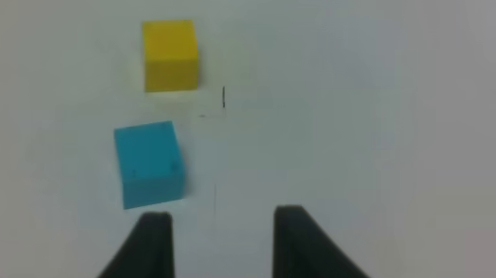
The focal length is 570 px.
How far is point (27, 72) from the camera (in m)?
0.446
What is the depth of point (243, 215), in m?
0.386
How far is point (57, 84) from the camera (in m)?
0.441
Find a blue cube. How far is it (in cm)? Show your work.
Position in the image: (148, 163)
Endpoints: (145, 124), (157, 203)
Size in the image = sqrt((157 - 145)^2 + (203 - 124)^2) = 80 px
Physical size ≈ 5.3 cm
Distance from the camera = focal length * physical size / size in the image = 570 * 5.3 / 80 = 37.8 cm
